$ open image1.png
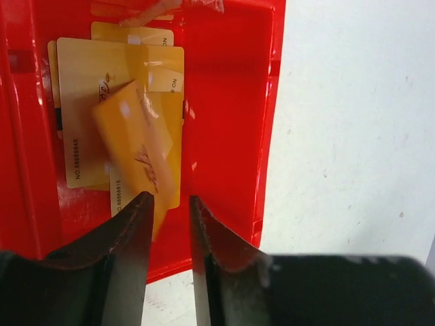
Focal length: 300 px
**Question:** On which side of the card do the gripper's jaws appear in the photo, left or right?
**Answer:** right

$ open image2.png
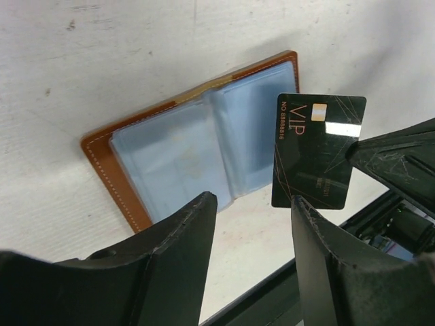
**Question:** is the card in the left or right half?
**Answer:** right

